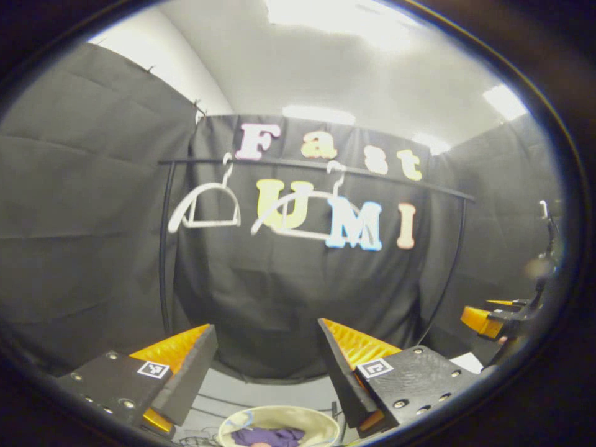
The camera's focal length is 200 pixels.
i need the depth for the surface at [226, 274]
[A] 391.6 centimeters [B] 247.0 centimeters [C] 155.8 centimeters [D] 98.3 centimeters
D
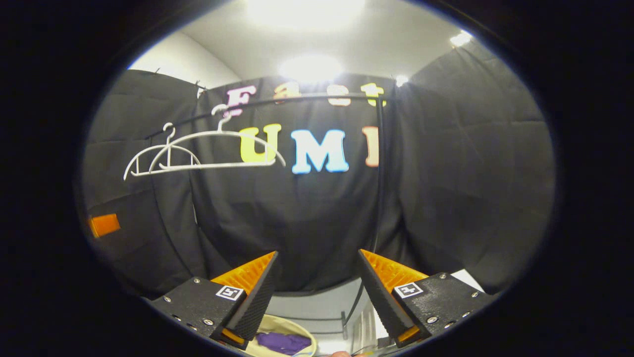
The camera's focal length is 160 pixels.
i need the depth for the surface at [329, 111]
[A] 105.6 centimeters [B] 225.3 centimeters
A
